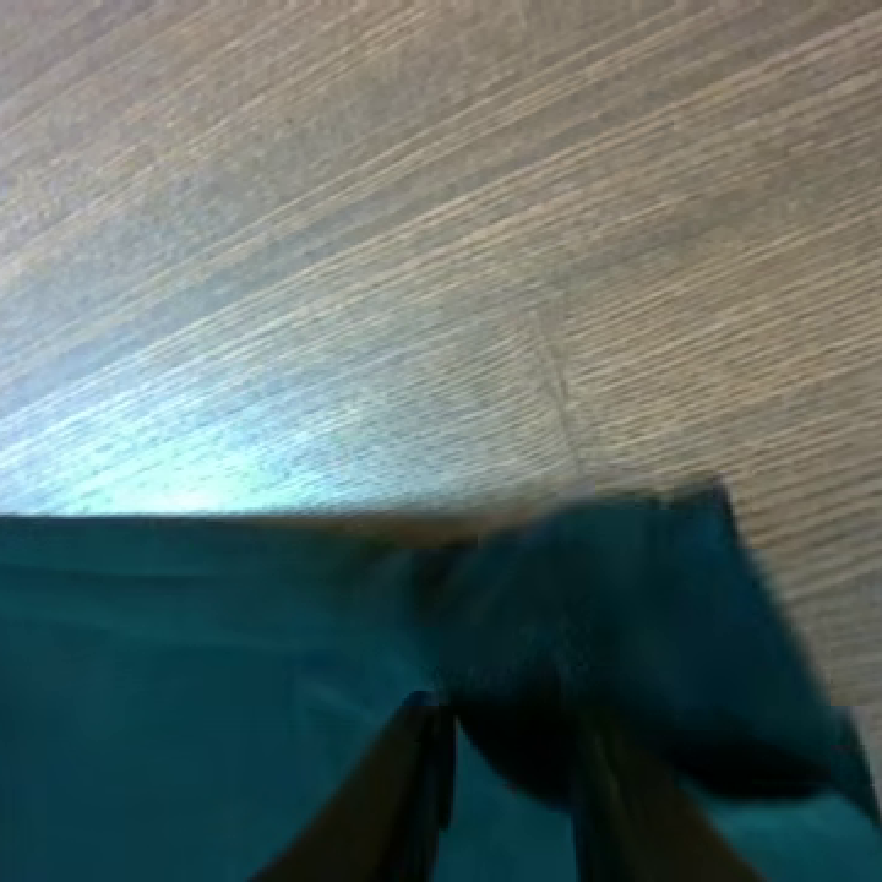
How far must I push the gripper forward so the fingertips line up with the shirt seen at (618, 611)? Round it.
About 11 cm

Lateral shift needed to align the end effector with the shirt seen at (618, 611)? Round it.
Right 3 cm

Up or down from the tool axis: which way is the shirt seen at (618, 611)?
Down

